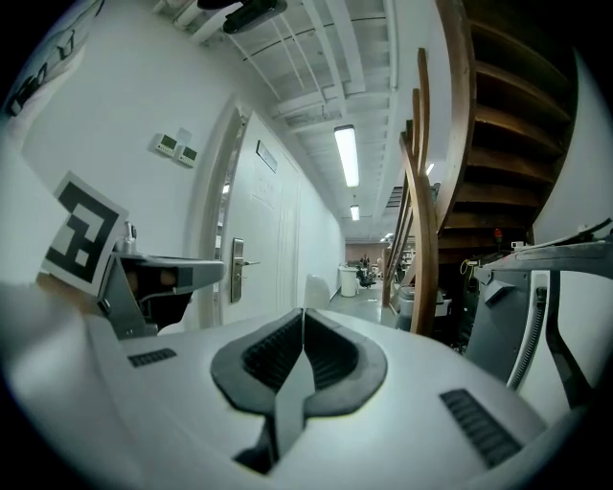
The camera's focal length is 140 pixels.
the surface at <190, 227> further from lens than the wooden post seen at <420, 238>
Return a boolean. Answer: false
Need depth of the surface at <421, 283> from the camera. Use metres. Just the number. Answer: 0.958
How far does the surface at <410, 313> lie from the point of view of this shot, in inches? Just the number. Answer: 46.2
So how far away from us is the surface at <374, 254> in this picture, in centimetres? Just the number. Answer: 374.6
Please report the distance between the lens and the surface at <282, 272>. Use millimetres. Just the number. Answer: 1229
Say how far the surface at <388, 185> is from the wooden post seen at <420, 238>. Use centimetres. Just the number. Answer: 171.9
